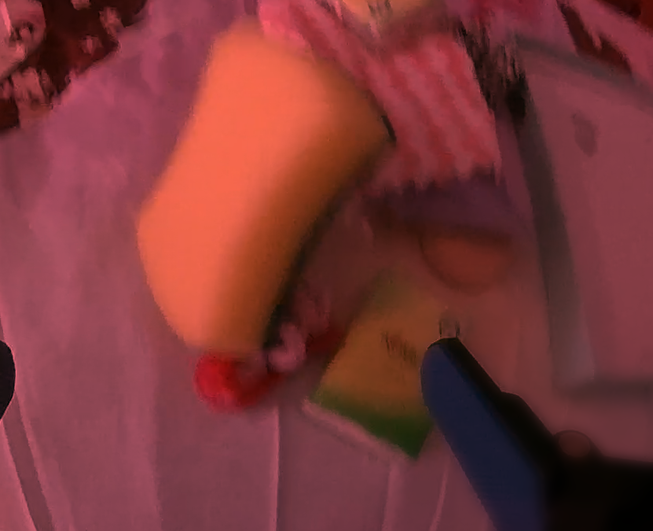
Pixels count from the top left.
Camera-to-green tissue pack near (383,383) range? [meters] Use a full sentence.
The camera is 0.172 m from the green tissue pack near (383,383).
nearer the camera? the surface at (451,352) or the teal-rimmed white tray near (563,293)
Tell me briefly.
the surface at (451,352)
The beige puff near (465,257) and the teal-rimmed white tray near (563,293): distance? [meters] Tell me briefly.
Approximately 0.059 m.
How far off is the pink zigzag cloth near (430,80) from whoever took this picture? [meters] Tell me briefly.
Approximately 0.215 m.
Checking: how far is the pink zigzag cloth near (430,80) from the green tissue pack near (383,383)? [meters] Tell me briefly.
I'd say 0.138 m.
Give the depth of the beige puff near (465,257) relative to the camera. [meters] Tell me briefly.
Roughly 0.216 m.
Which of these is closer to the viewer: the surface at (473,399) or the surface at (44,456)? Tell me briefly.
That's the surface at (473,399).
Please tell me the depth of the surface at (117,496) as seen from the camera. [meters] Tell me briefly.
It's 0.149 m away.
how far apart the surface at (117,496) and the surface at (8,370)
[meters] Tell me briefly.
~0.086 m
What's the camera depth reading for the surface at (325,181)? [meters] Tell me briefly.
0.129 m from the camera.
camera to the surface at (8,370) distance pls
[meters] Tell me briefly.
Its depth is about 0.088 m.
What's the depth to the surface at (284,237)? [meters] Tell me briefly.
Around 0.136 m.
